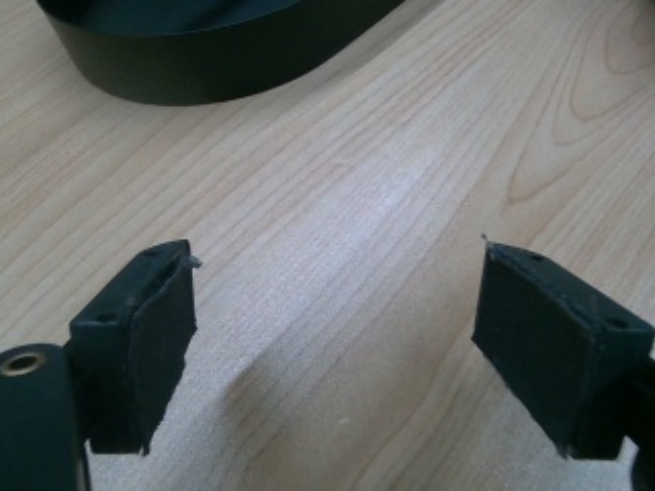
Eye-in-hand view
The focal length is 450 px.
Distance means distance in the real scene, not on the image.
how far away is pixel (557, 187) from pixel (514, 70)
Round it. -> 6 centimetres
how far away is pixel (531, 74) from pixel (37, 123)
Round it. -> 20 centimetres
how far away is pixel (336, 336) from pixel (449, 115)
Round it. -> 9 centimetres
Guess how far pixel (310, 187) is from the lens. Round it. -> 15 centimetres
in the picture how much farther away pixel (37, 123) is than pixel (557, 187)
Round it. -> 3 centimetres
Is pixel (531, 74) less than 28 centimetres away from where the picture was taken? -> Yes
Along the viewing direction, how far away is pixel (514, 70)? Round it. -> 18 centimetres
